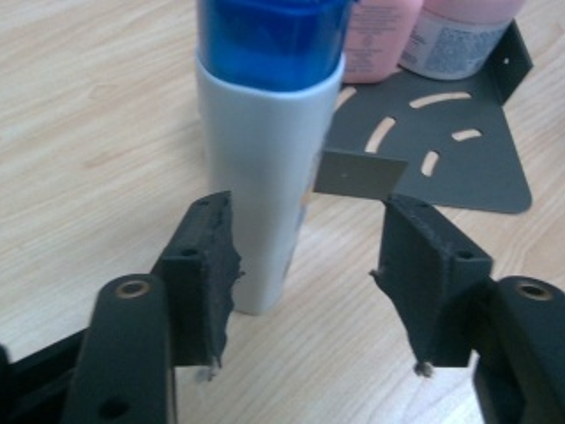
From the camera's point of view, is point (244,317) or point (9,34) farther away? Point (9,34).
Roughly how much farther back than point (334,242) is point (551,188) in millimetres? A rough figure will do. 40 mm.
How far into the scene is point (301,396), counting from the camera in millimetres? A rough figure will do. 182 mm.
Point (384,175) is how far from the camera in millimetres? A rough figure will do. 227 mm.
